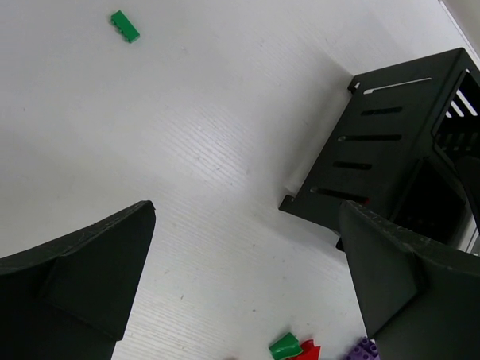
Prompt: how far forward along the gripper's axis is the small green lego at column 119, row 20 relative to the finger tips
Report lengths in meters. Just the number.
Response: 0.181

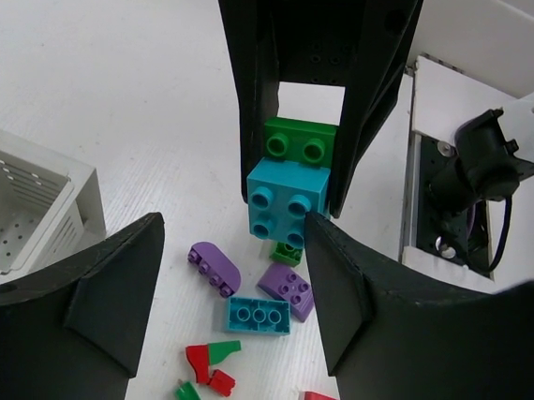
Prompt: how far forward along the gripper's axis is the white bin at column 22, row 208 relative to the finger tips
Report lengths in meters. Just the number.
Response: 0.118

